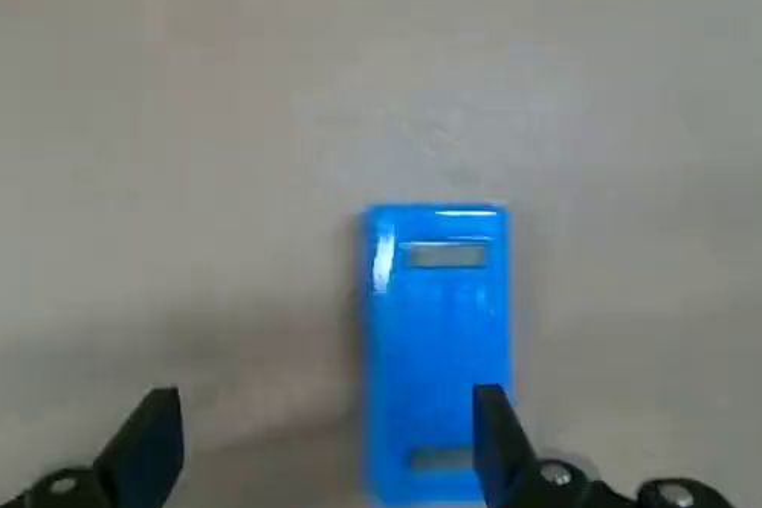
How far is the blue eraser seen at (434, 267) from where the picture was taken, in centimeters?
approximately 22.7 centimeters
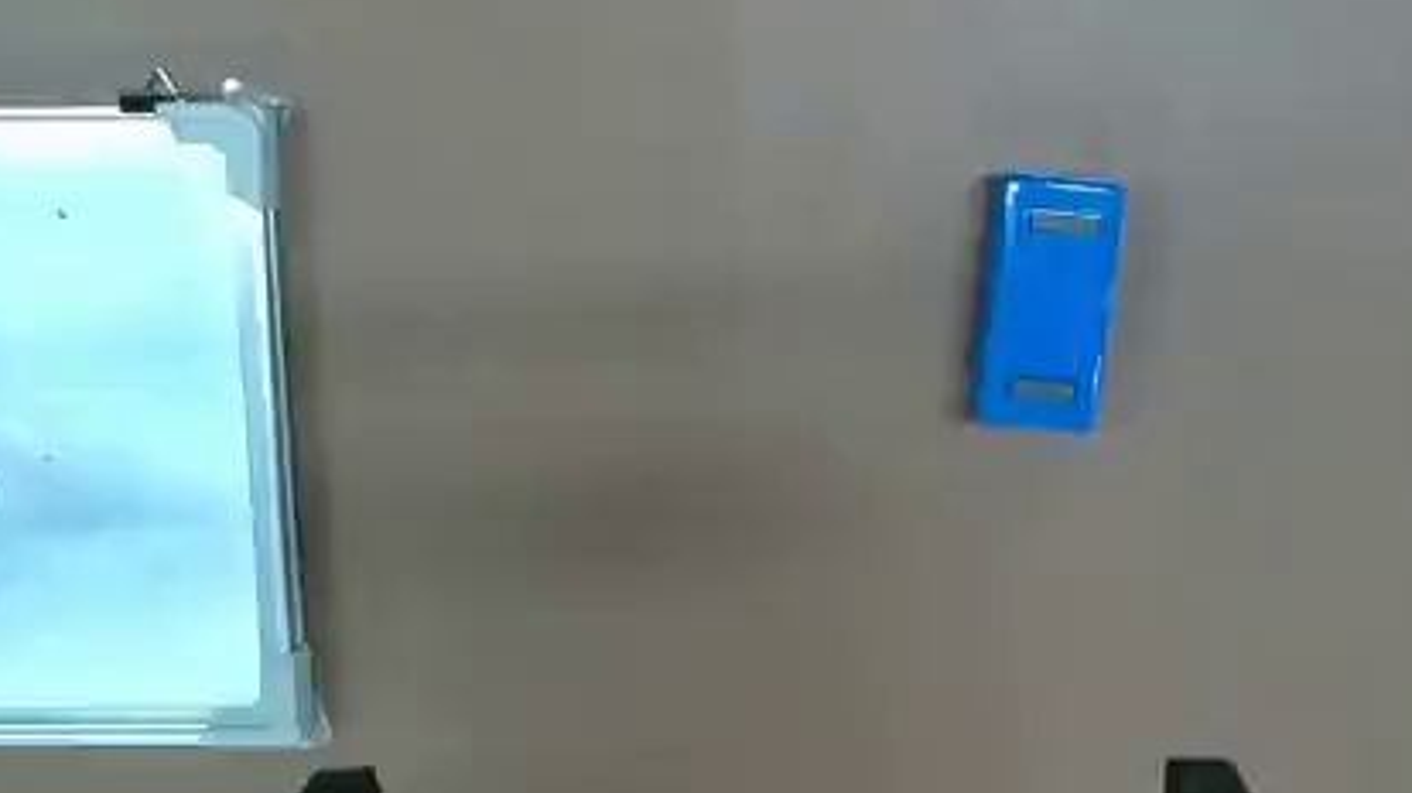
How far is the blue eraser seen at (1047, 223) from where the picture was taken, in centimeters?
approximately 55.6 centimeters
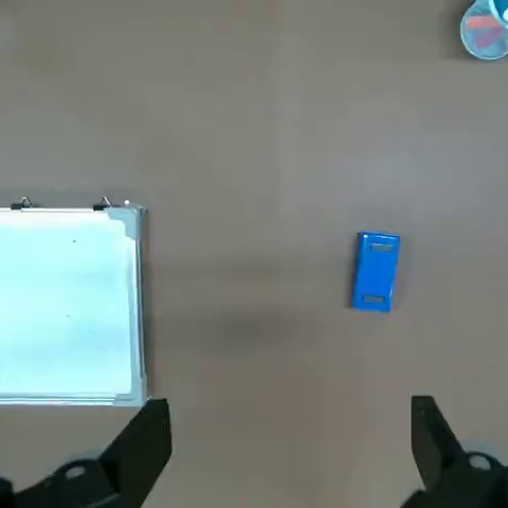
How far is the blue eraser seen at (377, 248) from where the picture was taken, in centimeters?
approximately 56.1 centimeters
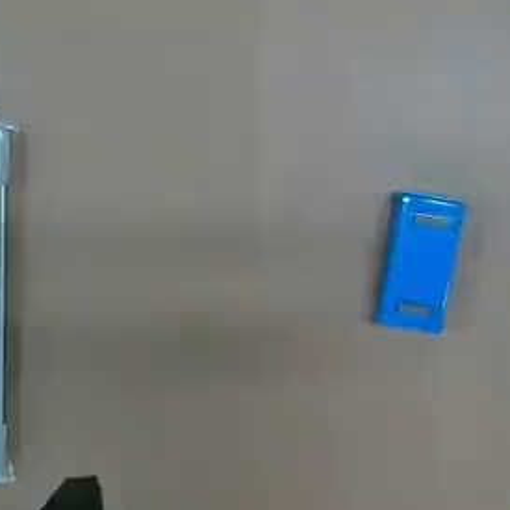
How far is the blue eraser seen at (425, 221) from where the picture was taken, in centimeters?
approximately 56.5 centimeters
